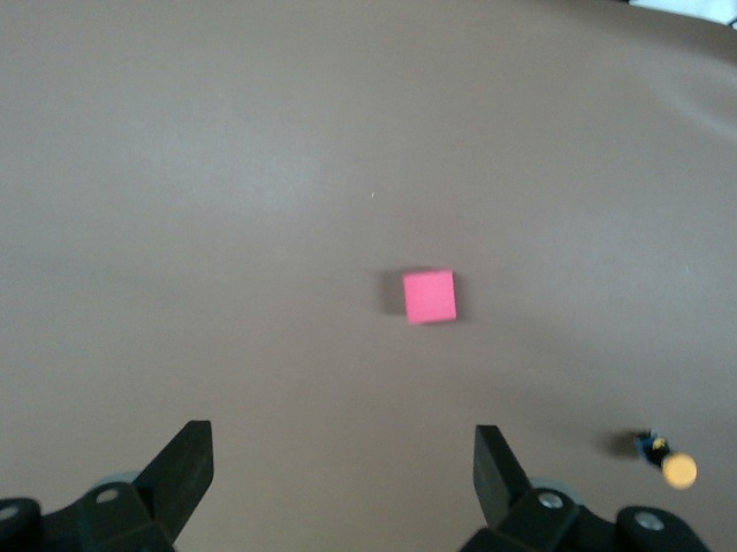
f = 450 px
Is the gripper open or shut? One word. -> Open
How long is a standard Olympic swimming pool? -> 50 metres
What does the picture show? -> A robot gripper's black fingers above a plain grey surface with a pink cube and a small object with a round yellow end.
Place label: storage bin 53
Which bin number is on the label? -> Bin 53
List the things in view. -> Pink cube, yellow-ended object, black gripper fingers, grey surface
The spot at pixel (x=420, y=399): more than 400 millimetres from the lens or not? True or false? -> true
